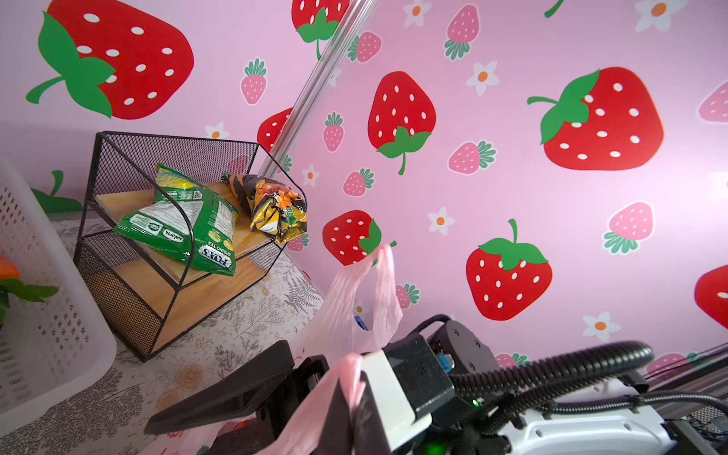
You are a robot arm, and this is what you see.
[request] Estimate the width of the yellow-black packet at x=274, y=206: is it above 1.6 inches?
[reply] Yes
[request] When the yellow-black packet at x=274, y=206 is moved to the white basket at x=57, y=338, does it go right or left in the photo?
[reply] Left
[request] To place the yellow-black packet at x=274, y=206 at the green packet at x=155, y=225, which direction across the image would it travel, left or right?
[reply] Left
